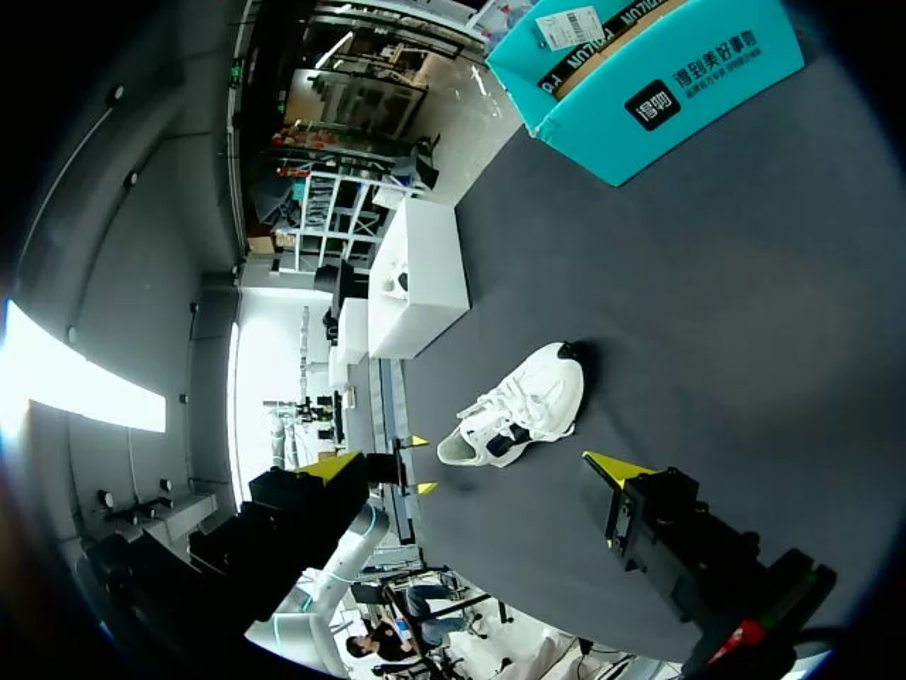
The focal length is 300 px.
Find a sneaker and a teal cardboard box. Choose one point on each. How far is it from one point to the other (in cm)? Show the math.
Sneaker: pixel (532, 407), depth: about 36.7 cm
Teal cardboard box: pixel (615, 119), depth: about 21.7 cm
Offset across the image: about 32.3 cm
Depth offset = 36.7 - 21.7 = 15.0 cm
Total distance = sqrt(offset across the image^2 + depth offset^2) = sqrt(32.3^2 + 15.0^2) = 35.6 cm
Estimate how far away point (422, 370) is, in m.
0.864
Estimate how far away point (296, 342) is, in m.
4.166
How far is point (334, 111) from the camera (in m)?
3.487
